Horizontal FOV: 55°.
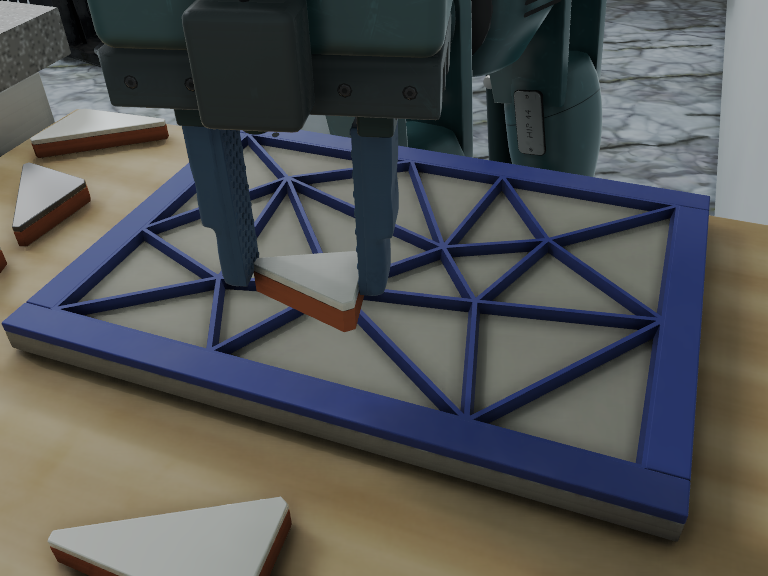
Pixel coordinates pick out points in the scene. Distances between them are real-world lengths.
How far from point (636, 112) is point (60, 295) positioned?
2393 millimetres

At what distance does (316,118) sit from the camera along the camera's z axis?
221.9cm

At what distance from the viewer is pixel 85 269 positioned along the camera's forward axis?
0.413 meters

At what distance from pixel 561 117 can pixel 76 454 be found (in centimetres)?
66.3

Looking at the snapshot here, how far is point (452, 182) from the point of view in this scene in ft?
1.609

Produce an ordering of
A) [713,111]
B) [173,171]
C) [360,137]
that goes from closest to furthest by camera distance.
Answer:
[360,137]
[173,171]
[713,111]

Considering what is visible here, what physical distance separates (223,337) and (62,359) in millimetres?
84

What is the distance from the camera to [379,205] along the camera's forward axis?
0.273m

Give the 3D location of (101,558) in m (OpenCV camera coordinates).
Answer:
(-0.107, 0.102, 0.279)

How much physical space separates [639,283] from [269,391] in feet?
0.686

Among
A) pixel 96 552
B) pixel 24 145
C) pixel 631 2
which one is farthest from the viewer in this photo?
pixel 631 2

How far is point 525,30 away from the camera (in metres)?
0.707

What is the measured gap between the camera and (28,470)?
0.330 m

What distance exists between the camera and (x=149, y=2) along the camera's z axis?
22.3cm

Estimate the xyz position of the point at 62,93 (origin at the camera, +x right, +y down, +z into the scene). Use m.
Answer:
(-1.174, -0.711, 2.693)

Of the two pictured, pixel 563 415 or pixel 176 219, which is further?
pixel 176 219

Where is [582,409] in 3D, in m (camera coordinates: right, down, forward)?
(0.090, 0.055, 0.333)

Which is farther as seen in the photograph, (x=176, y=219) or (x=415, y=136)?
(x=415, y=136)

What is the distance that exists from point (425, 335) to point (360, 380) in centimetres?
4.5

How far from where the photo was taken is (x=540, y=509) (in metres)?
0.309

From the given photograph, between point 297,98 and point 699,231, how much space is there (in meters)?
0.301

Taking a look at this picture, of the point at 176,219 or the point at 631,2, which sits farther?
the point at 631,2

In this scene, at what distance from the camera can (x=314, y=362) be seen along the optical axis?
1.182 ft
